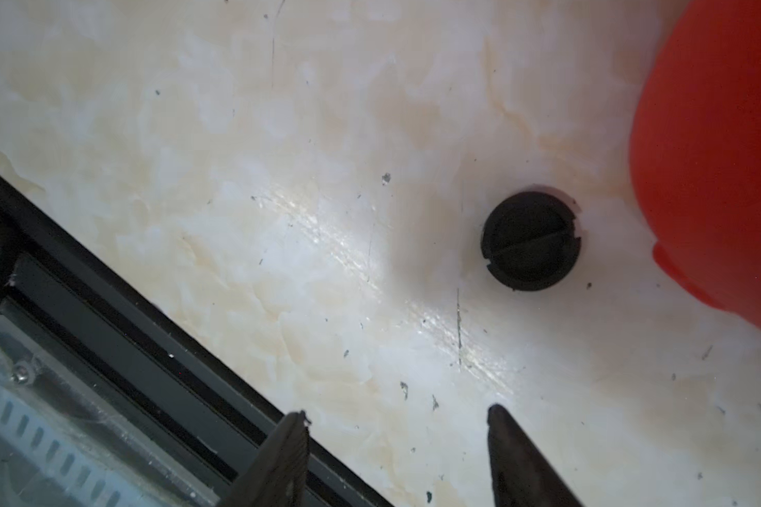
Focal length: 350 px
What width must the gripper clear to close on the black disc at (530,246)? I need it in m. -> It's about 0.034 meters across.
